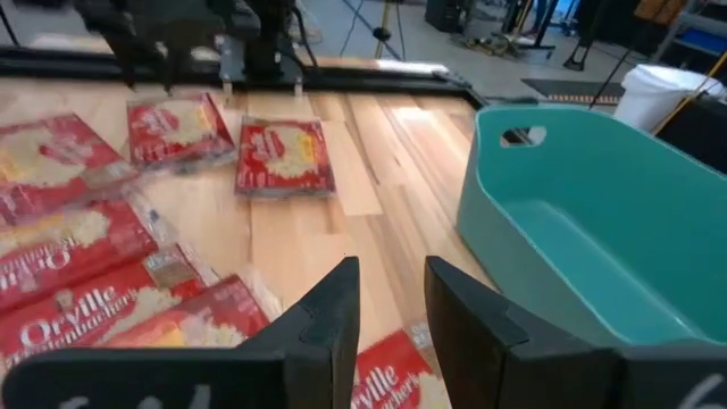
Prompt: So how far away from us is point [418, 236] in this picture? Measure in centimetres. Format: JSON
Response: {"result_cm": 37}

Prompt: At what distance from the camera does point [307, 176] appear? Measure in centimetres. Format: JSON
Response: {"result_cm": 39}

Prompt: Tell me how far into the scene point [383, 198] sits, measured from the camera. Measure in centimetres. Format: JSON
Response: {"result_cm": 41}

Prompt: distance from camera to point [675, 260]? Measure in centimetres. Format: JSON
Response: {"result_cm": 33}

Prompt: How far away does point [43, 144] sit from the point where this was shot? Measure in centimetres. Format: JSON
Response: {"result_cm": 37}

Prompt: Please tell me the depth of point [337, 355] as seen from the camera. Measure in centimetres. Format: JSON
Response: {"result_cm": 6}

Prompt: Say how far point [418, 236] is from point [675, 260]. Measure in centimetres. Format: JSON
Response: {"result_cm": 23}

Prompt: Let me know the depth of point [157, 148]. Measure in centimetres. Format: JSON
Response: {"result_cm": 40}

